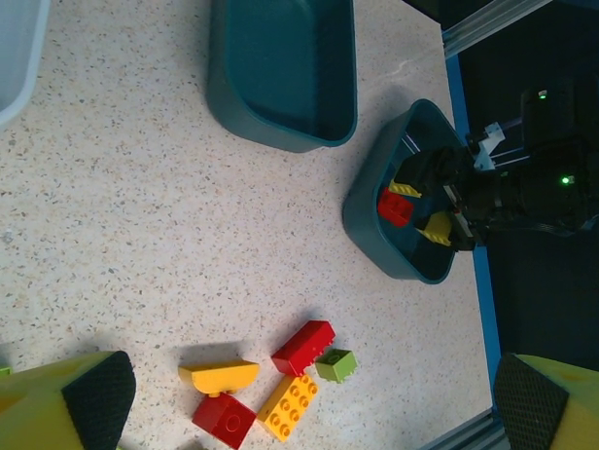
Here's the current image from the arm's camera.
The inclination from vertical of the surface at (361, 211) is 10°.
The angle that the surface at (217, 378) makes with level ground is 1°.
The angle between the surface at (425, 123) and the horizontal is 84°.
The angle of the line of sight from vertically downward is 39°.
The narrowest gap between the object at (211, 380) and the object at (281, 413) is 1.7in.
